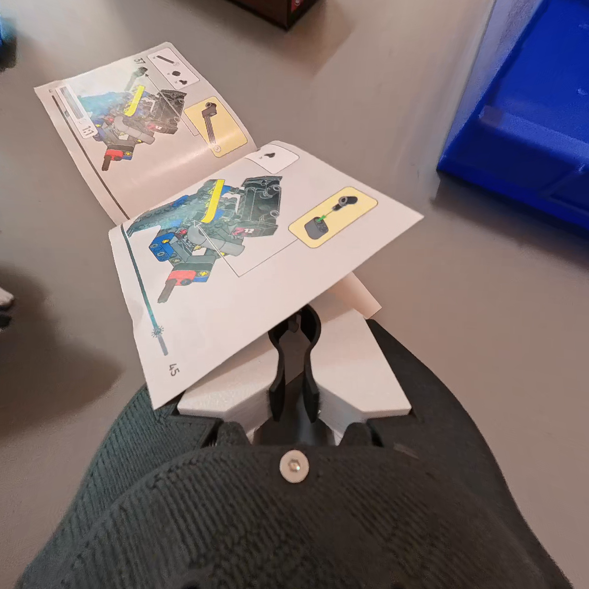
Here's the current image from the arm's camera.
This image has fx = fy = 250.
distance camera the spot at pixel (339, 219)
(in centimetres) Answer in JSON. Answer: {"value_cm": 9.4}
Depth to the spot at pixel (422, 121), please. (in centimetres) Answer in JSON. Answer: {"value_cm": 19.4}
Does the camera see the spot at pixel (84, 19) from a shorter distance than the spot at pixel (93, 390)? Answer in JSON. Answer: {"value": false}
